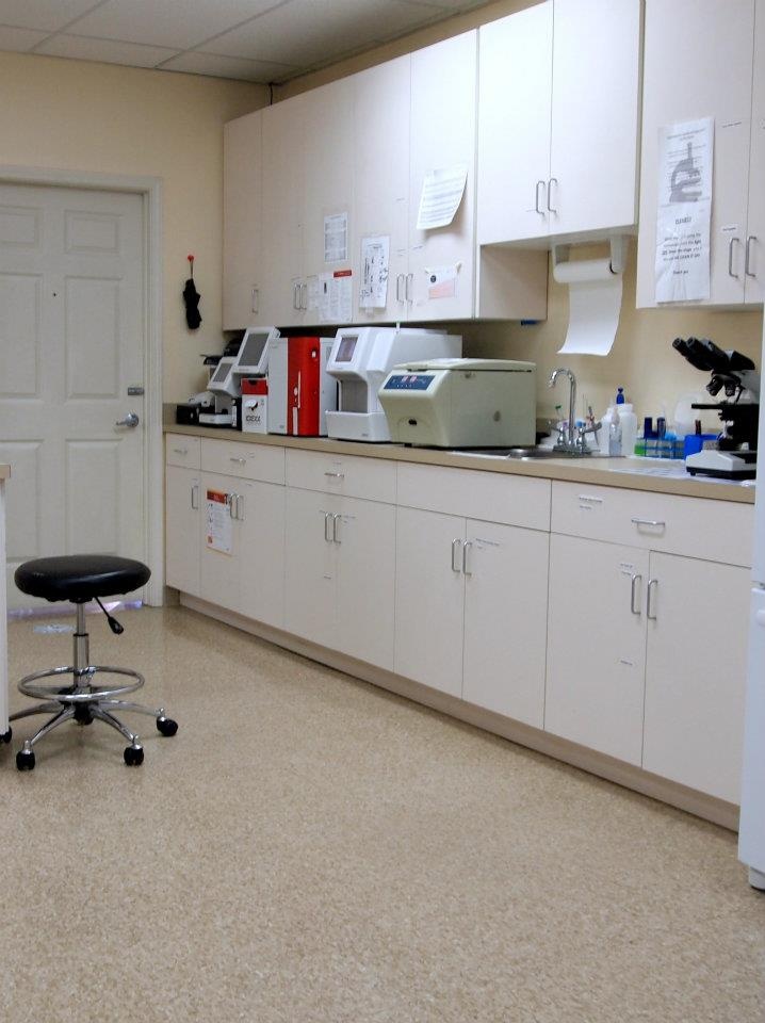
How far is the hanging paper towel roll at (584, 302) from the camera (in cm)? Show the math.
Edges: (589, 260), (589, 356)
Physical size ≈ 33.2 cm
Size in the image = 356 - 260 = 96 px
Focal length ≈ 1180 px
Distance = focal length × physical size / size in the image = 1180 × 33.2 / 96 = 408.1 cm
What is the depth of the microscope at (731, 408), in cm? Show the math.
Edges: (709, 340), (724, 479)
Physical size ≈ 37.8 cm
Size in the image = √((724 - 709)² + (479 - 340)²) = 140 px
Distance = focal length × physical size / size in the image = 1180 × 37.8 / 140 = 318.6 cm
